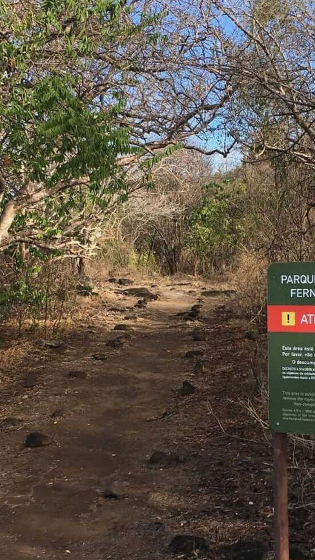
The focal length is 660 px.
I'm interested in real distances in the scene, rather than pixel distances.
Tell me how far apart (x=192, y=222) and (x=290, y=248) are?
55.0 ft

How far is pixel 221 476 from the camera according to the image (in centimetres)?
554

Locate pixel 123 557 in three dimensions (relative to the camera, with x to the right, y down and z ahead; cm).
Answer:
(-23, 184, 431)

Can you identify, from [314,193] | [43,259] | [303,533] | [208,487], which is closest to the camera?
[303,533]

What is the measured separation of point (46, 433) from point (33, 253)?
470 centimetres

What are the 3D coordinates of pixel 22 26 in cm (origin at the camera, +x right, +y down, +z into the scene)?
(-134, -251, 682)

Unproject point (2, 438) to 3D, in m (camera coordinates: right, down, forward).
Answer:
(-1.65, 1.70, 7.09)

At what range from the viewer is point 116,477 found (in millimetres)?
5816

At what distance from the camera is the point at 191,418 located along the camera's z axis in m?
7.34

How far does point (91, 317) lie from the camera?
14653 mm

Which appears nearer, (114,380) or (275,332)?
(275,332)

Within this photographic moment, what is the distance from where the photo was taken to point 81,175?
6.92 metres

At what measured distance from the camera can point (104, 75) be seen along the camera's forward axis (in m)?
9.12

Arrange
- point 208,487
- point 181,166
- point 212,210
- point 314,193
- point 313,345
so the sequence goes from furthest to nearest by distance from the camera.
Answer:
point 212,210 → point 181,166 → point 314,193 → point 208,487 → point 313,345

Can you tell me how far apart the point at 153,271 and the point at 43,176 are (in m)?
18.9

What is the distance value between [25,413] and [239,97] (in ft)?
14.5

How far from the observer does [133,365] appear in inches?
407

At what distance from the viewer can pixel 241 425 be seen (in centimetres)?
674

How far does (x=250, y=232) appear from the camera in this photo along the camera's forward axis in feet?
50.5

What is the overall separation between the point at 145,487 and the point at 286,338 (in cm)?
311

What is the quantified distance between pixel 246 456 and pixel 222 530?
1463mm

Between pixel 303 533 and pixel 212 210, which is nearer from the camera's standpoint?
pixel 303 533

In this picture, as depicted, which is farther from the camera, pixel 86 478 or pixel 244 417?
pixel 244 417
